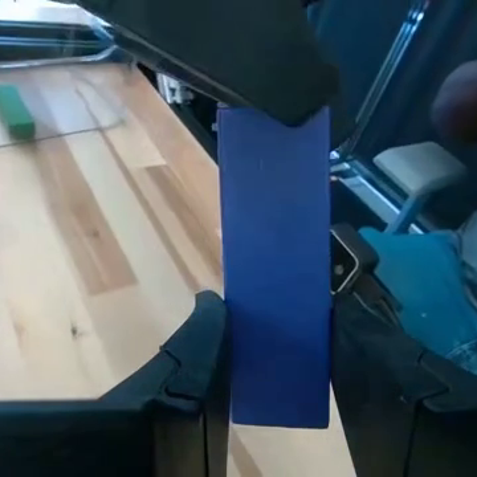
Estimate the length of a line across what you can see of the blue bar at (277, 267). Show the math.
Real span ≈ 2.3 cm
Endpoints: (224, 268), (328, 267)
Span in pixels = √((328 − 224)² + (268 − 267)²) = 104 px
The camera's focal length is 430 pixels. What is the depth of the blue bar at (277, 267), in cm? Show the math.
Depth = focal length × real span / span in pixels = 430 × 2.3 / 104 = 9.5 cm
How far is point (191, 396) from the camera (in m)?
0.059
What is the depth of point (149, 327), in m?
0.302
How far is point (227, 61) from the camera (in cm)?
7.2
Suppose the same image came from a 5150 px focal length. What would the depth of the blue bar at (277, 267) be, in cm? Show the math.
Depth = focal length × real span / span in pixels = 5150 × 2.3 / 104 = 113.9 cm
